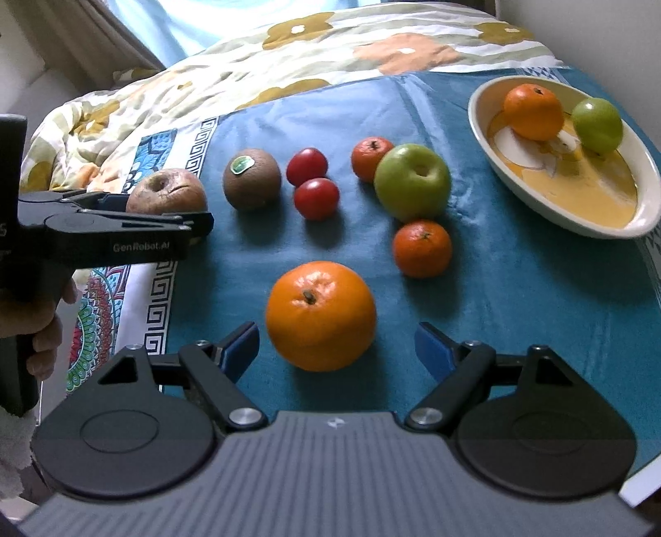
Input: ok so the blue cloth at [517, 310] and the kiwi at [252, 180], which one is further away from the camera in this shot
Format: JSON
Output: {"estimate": "kiwi"}
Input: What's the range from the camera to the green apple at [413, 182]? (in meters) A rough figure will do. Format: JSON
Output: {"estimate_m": 0.18}
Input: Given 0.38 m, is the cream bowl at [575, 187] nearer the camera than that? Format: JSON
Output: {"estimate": true}
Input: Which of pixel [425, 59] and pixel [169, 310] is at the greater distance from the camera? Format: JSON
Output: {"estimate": "pixel [425, 59]"}
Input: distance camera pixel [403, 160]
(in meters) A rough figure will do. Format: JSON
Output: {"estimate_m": 0.18}
